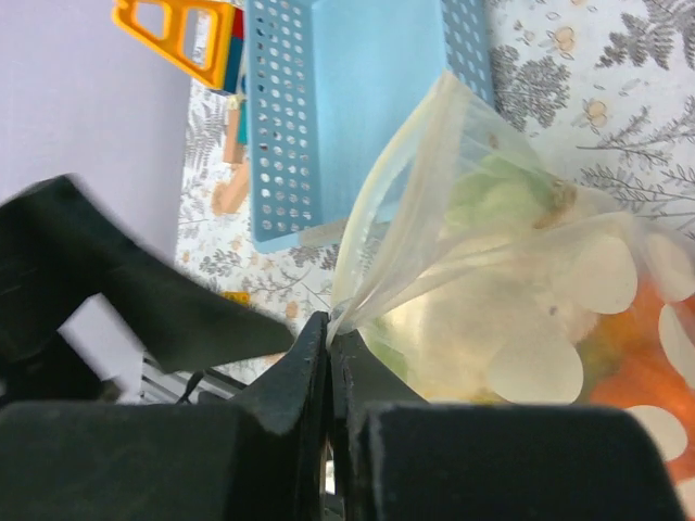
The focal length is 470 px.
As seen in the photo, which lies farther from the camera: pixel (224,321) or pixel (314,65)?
Pixel (314,65).
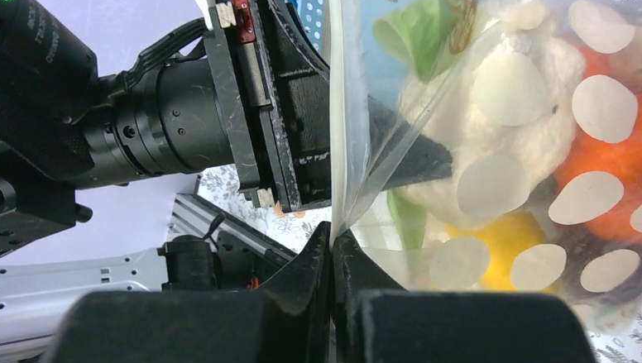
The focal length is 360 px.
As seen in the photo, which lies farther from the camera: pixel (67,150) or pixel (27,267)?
Pixel (27,267).
